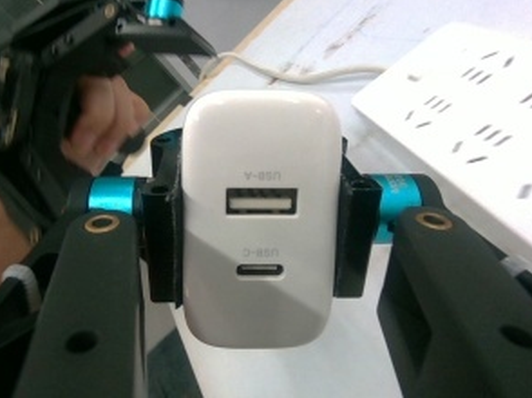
(1) I'm curious how wide the charger at (261,227) is. Answer in cm. Answer in a sentence.
Solution: The width across the charger at (261,227) works out to 3 cm.
(2) How long is the charger at (261,227) at its longest point (cm)? Answer in a sentence.
Solution: Judging from the image, the charger at (261,227) is about 6 cm long.
(3) What's the depth of the charger at (261,227) in this frame (cm)? Answer in a sentence.
Solution: The charger at (261,227) is at a depth of 9 cm.
